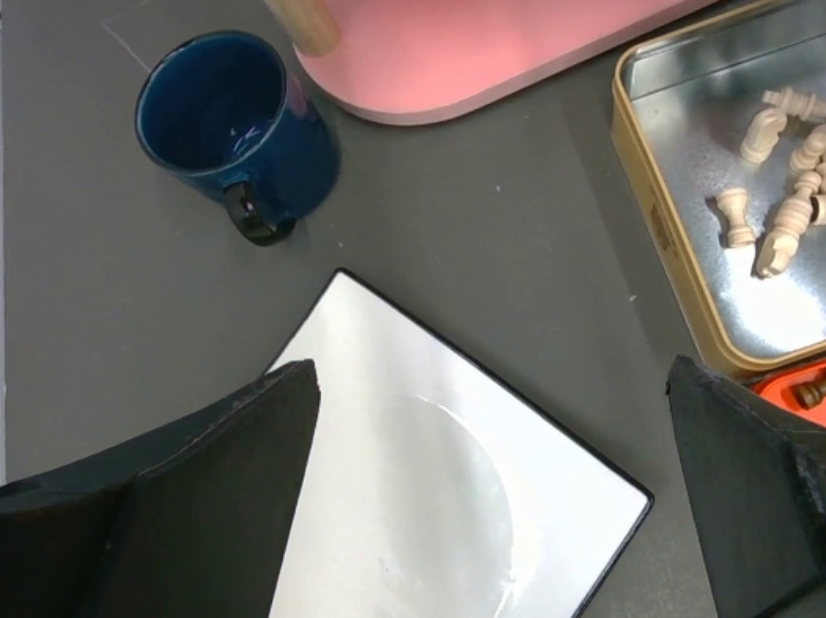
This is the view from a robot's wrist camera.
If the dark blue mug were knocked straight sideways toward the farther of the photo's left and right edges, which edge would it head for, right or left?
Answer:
right
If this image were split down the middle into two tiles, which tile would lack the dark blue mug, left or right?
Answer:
right
